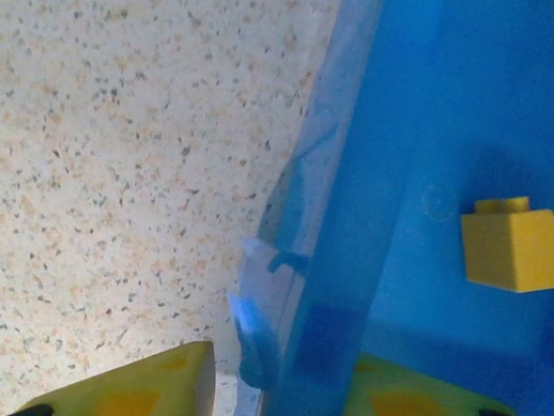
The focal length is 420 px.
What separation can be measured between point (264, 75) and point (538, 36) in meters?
0.122

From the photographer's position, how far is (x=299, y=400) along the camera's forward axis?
68mm

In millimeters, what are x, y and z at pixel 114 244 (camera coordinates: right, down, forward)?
(-65, 15, 164)

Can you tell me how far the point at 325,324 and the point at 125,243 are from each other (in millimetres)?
119

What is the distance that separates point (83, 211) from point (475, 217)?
158mm

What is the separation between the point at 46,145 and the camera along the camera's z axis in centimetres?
16.1

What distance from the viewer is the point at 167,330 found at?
0.167 metres

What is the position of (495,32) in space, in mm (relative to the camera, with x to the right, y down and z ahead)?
(95, -76, 184)

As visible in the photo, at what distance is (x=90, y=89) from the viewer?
0.164 meters

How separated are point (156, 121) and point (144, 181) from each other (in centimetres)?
2.5

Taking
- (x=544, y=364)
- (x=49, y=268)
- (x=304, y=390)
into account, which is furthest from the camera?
(x=544, y=364)

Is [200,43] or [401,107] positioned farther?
[200,43]

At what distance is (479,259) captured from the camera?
0.559 ft

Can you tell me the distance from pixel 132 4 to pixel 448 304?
182 millimetres

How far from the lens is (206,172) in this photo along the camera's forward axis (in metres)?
0.170

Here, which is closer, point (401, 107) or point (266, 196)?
point (401, 107)

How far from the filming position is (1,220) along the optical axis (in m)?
0.158

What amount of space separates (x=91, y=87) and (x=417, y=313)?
0.538 feet

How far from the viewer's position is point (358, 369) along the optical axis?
0.077 m

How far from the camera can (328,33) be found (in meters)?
0.179

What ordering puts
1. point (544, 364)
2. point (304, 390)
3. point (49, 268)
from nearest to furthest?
1. point (304, 390)
2. point (49, 268)
3. point (544, 364)

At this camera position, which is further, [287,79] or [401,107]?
[287,79]

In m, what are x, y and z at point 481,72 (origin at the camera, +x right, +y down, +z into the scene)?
(0.088, -0.058, 0.183)
